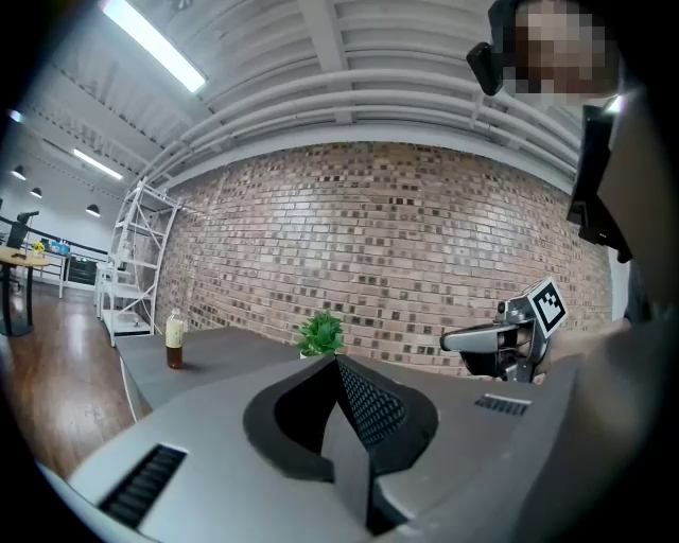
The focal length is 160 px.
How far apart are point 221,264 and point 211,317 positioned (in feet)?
1.488

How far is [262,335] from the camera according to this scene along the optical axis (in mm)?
982

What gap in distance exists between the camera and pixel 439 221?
2.910 feet

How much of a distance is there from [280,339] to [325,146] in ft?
5.082

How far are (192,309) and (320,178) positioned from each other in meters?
1.625

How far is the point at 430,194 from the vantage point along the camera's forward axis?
0.927m

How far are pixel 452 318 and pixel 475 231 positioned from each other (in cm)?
57.6

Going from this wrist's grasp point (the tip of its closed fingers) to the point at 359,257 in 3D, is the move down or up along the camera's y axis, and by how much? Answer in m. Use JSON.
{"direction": "up", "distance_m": 0.131}

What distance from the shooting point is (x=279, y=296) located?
3.297 ft

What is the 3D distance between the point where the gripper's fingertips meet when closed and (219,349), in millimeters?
849

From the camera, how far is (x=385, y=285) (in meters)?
0.890

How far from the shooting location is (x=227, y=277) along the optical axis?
3.686ft

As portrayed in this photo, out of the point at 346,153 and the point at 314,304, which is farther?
the point at 346,153

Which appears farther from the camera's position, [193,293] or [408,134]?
[193,293]

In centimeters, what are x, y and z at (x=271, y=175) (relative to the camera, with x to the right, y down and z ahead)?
(-59.1, -83.2, 122.3)

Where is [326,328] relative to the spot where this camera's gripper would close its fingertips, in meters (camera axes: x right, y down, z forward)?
(-0.058, 0.184, 0.518)

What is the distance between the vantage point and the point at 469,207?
85.8 cm

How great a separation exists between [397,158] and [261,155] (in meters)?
1.297

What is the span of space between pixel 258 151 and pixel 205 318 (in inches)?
67.42

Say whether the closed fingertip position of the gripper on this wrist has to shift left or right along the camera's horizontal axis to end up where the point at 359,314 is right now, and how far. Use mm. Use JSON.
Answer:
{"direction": "right", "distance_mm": 110}

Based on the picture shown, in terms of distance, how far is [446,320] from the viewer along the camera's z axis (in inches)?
30.94

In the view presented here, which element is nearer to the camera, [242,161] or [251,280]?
[251,280]

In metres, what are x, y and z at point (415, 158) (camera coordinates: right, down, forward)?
(0.580, -0.844, 0.995)

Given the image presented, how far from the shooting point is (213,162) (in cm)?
152.1

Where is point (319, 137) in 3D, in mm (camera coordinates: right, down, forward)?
(-169, -1210, 1203)

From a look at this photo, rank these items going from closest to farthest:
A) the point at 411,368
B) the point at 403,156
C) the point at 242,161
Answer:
the point at 411,368
the point at 403,156
the point at 242,161

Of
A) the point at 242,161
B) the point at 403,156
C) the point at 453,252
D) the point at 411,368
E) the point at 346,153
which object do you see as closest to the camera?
the point at 411,368
